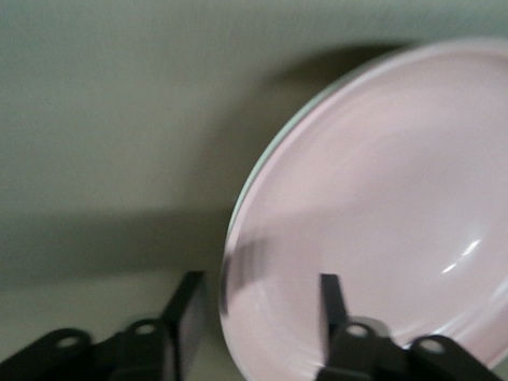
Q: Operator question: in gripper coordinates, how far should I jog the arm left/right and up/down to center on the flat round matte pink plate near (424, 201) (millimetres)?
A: The gripper should go 75 millimetres right and 36 millimetres up.
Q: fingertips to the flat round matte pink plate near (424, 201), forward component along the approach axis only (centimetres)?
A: 3.5 centimetres in the pointing direction.
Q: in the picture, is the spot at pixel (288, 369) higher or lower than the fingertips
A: The spot at pixel (288, 369) is lower in the picture.
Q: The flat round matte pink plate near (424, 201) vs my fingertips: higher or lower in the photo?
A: In the photo, the flat round matte pink plate near (424, 201) appears higher than the fingertips.
